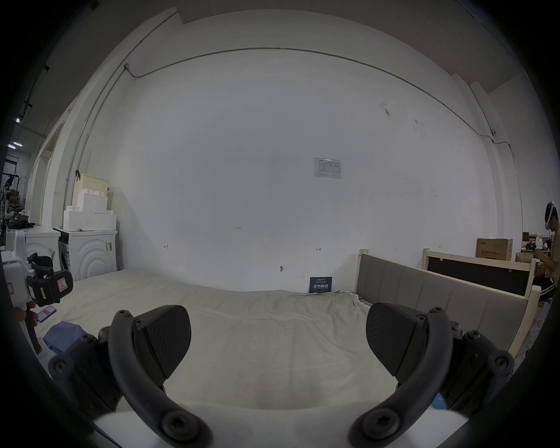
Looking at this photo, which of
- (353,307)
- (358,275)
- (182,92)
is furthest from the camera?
(182,92)

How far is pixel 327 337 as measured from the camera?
578 millimetres

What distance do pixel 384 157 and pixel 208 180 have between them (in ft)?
5.087

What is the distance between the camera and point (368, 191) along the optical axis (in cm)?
124.2

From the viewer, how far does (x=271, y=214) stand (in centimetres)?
121.6

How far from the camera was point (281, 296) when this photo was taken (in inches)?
41.64

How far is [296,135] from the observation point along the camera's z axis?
48.61 inches

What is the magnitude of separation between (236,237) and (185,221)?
1.471ft

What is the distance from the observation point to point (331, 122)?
1248 millimetres

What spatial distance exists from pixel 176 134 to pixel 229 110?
0.543 metres

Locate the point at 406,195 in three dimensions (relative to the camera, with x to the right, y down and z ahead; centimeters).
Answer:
(118.6, -27.1, 125.4)

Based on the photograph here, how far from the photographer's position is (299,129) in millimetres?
1237

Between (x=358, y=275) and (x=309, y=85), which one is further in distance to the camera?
(x=309, y=85)

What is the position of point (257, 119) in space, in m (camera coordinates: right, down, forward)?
(-0.196, -0.893, 1.228)

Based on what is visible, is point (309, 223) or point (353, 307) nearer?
point (353, 307)

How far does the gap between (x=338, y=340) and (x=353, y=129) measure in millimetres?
1565

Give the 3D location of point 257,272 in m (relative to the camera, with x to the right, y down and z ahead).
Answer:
(-0.169, 0.358, 1.198)

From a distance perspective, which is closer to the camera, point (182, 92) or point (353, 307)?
point (353, 307)

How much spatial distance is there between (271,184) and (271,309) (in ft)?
2.819

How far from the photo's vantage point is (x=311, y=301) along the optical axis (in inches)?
38.66

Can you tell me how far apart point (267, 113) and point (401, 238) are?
5.317ft

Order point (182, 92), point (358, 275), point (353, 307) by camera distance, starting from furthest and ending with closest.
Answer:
point (182, 92), point (358, 275), point (353, 307)

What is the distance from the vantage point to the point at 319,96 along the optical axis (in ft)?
4.108
